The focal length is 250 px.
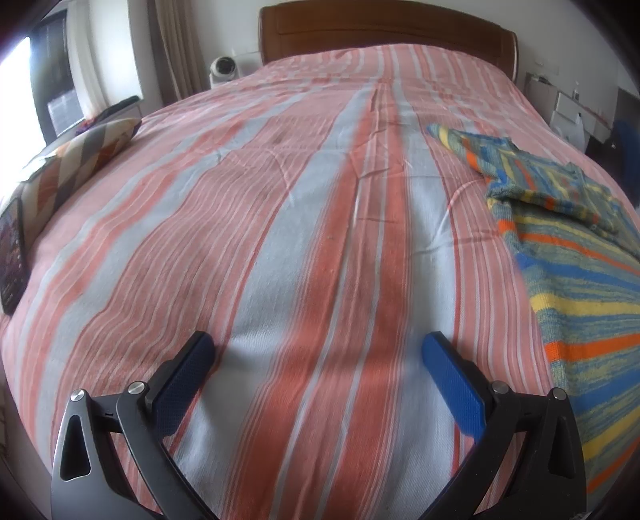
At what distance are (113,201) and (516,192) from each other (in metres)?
0.357

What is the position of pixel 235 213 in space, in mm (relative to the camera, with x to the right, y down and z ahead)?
(-51, -31, 144)

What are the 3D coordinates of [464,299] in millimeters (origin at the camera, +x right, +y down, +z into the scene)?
(65, 16, 94)

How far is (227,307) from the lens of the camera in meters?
0.101

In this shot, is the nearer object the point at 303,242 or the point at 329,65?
the point at 303,242

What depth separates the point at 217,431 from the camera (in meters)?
0.066

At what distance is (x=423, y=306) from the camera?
0.310 ft

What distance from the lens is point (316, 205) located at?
143 millimetres

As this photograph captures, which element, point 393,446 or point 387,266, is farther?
point 387,266

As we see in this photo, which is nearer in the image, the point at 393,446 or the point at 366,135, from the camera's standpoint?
the point at 393,446

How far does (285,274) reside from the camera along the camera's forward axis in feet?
0.363

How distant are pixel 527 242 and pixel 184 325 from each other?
18.9 cm

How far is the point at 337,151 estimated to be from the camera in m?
0.196

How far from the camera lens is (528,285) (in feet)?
0.307

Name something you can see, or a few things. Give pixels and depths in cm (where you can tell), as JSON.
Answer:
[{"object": "bed", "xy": [280, 200], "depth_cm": 14.9}, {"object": "patterned cushion", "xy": [80, 152]}]

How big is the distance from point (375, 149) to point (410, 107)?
226 millimetres

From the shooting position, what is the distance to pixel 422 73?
86.5 cm

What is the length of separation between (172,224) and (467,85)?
139.8 cm
